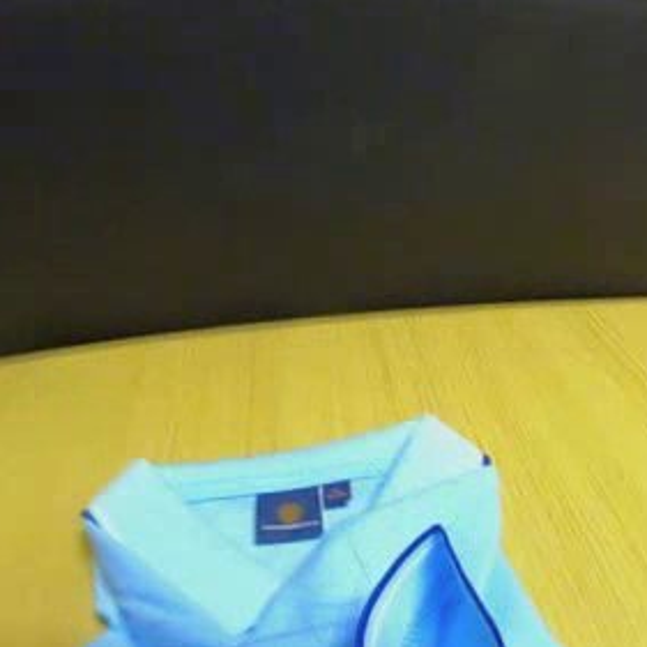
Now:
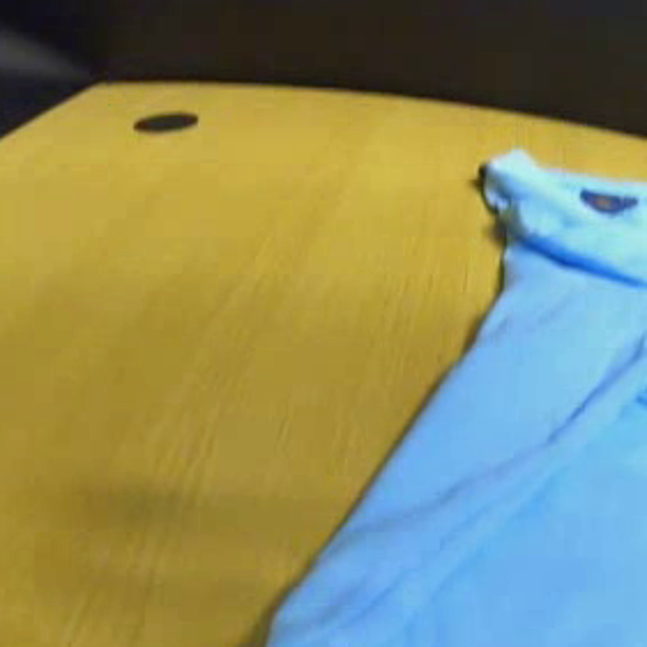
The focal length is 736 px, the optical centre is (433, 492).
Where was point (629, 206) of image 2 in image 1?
[333, 503]
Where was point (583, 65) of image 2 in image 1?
[238, 235]
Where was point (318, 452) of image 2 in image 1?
out of view
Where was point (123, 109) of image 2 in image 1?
out of view
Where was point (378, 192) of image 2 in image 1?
out of view
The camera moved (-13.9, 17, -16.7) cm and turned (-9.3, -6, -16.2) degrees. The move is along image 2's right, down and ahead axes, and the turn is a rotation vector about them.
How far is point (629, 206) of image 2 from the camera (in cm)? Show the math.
In image 1: (333, 503)
Lens distortion: too large to triangulate
Depth ≈ 44.5 cm
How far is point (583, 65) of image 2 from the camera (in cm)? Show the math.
In image 1: (238, 235)
Lens distortion: too large to triangulate
Depth ≈ 51.9 cm
